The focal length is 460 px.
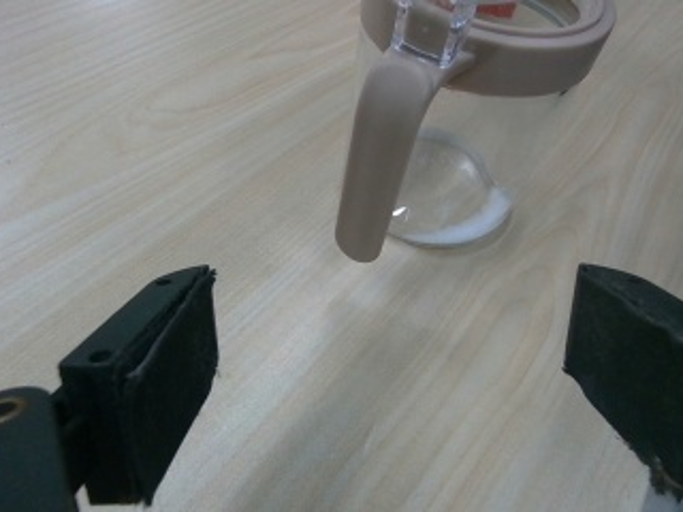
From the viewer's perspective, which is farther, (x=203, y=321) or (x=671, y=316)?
(x=203, y=321)

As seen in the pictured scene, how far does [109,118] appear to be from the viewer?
0.740 feet

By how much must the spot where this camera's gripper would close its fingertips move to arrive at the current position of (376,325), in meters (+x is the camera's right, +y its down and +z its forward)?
(0.000, 0.018, 0.059)

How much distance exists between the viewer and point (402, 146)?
4.79 inches

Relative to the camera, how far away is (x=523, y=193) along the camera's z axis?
0.729ft

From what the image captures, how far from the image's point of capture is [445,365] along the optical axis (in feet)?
0.540

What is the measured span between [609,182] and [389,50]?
170 millimetres

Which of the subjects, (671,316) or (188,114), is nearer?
(671,316)

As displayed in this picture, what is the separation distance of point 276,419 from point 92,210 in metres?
0.116

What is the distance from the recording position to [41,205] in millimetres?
191

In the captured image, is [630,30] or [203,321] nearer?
[203,321]

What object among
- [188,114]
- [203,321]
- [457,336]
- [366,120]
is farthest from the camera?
[188,114]

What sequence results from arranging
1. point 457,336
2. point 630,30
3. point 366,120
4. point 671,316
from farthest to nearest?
point 630,30
point 457,336
point 366,120
point 671,316

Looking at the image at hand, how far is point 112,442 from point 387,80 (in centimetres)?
9.6

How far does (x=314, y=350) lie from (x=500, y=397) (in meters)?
0.067

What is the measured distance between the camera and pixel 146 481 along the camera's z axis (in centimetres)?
7.0

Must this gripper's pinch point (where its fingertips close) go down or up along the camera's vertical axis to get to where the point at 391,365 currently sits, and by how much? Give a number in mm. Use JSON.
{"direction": "down", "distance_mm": 31}

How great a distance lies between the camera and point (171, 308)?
8.1 centimetres

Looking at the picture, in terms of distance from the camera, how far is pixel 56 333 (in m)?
0.159

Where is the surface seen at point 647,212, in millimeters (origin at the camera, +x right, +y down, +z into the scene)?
(152, -22, 223)

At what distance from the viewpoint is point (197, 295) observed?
0.089 meters

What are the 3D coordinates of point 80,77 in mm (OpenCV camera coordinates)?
(-135, -92, 242)

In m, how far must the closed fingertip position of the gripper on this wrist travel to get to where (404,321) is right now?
0.064

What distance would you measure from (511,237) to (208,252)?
130mm

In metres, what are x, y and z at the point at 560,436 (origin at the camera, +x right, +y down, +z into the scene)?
(0.074, 0.061, 0.152)

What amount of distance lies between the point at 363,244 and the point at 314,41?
0.609 feet

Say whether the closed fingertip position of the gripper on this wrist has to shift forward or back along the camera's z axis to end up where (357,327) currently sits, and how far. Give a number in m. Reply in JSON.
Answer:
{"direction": "forward", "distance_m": 0.058}
